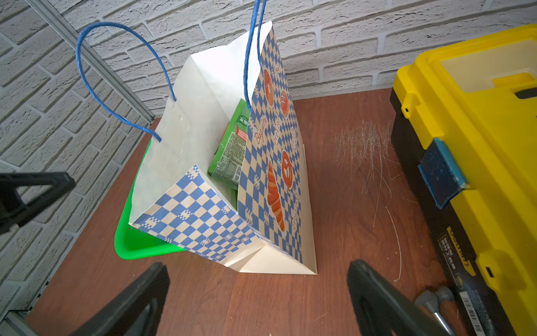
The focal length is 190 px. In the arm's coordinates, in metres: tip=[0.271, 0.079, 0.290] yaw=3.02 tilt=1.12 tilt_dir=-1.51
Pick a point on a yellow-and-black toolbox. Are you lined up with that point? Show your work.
Yellow-and-black toolbox: at (479, 116)
Spot straight below the gripper: (320, 301)
Error right in the picture ≈ 0.209 m
Error up in the picture ≈ 0.145 m
Picture right, in the arm's axes = (cos(yaw), sin(yaw)) = (cos(3.02), sin(3.02)) = (-0.993, 0.121)
Picture up, in the arm's axes = (-sin(yaw), cos(yaw)) = (-0.121, -0.993)
Move = error right * picture right + error up * picture up = 0.209 * (-0.993, 0.121) + 0.145 * (-0.121, -0.993) = (-0.225, -0.119) m
Goal = tip + move = (0.271, 0.079) + (-0.225, -0.119) = (0.046, -0.040) m
Length of the move = sqrt((-0.225)^2 + (-0.119)^2) = 0.255 m
Lined up (within 0.02 m)? 0.255 >= 0.02, so no
